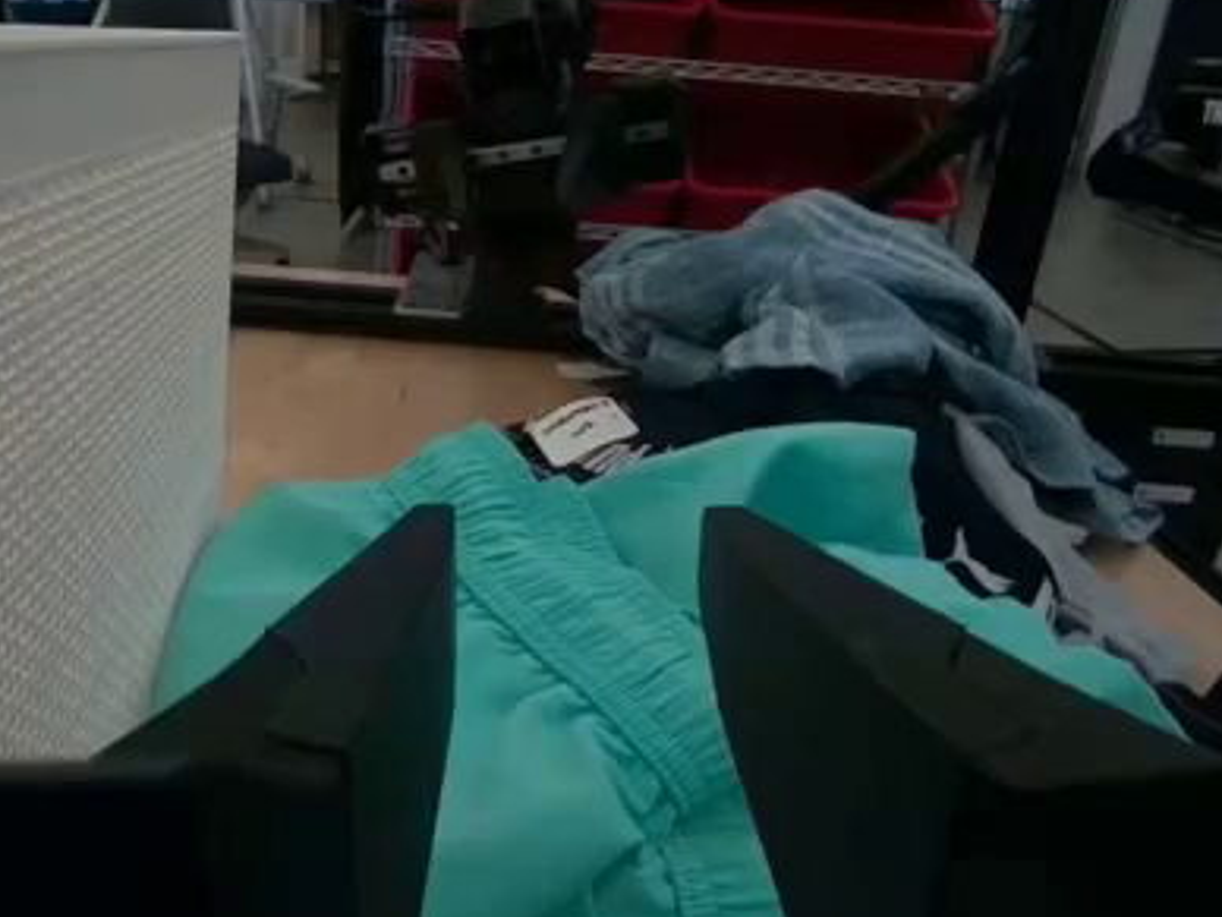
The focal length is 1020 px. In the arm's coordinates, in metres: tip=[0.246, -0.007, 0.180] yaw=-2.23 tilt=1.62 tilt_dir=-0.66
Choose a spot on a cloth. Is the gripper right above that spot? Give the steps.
Cloth: at (829, 291)
Going straight down, the gripper lands: below the image
Offset right in the image: about 0.164 m
Offset up in the image: about 0.414 m
Image right, in the arm's axes = (cos(yaw), sin(yaw)) = (cos(-2.23), sin(-2.23)) = (-0.612, -0.790)
Image up, in the arm's axes = (-sin(yaw), cos(yaw)) = (0.790, -0.612)
Move = offset right * image right + offset up * image up = 0.164 * (-0.612, -0.790) + 0.414 * (0.790, -0.612) = (0.227, -0.383) m
Goal = tip + move = (0.246, -0.007) + (0.227, -0.383) = (0.473, -0.390) m
Distance to move = sqrt(0.227^2 + (-0.383)^2) = 0.445 m
Lined up (within 0.02 m)? 0.445 >= 0.02, so no
